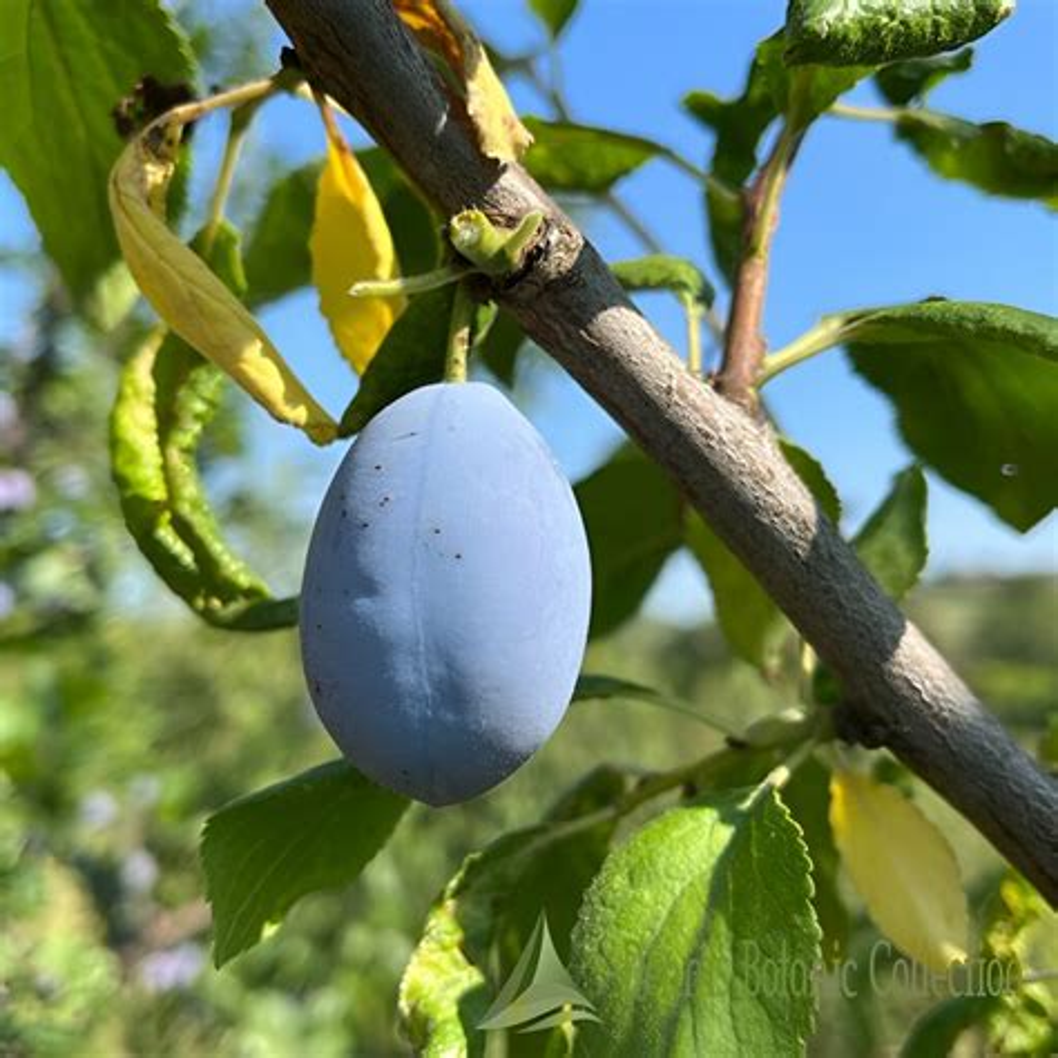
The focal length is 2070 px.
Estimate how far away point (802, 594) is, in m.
0.254
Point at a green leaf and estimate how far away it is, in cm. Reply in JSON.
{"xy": [172, 474], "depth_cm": 28.6}
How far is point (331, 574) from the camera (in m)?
0.234
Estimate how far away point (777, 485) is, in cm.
25.1
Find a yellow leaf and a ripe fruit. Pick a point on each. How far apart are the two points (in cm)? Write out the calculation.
Yellow leaf: pixel (199, 289), depth ≈ 25.3 cm
Ripe fruit: pixel (445, 597), depth ≈ 23.1 cm
Difference across the image ≈ 4.8 cm
Depth difference = 25.3 - 23.1 = 2.2 cm
Distance = √(difference across the image² + depth difference²) = √(4.8² + 2.2²) = 5.3 cm
